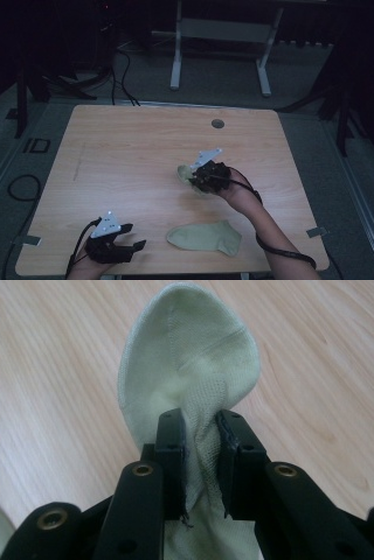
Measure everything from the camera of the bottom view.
**Question:** Which one is less deep in the scene, the pale green sock near 184,355 or the surface at 316,476?
**Answer:** the pale green sock near 184,355

**Question:** What's the distance from my viewpoint to the surface at 285,431? Use millimetres.
**Answer:** 204 millimetres

**Question:** Tell me the distance between the camera and the surface at 362,332. Use millimetres.
**Answer:** 255 millimetres

**Question:** Range to the surface at 367,350? Use millimetres.
**Answer:** 248 millimetres

